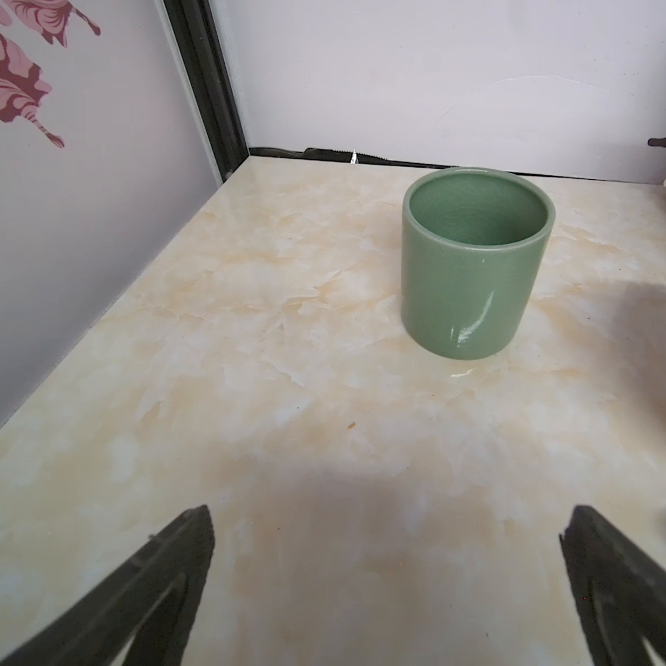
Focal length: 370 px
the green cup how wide about 7.3cm
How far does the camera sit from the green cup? about 18.1cm
